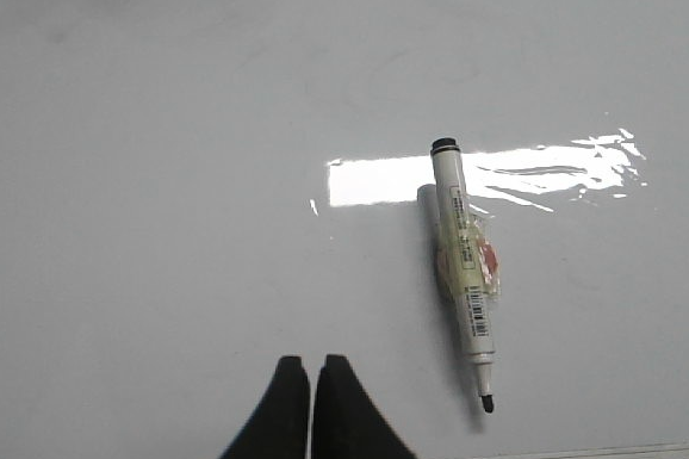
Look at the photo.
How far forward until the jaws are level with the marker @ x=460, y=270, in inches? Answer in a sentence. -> In the pointing direction, the distance still to close between the jaws and the marker @ x=460, y=270 is 6.5 inches.
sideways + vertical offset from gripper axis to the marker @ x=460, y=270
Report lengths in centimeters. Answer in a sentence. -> To line the gripper up with the marker @ x=460, y=270 in its own frame, it should move 7.6 centimeters right and 4.7 centimeters down.
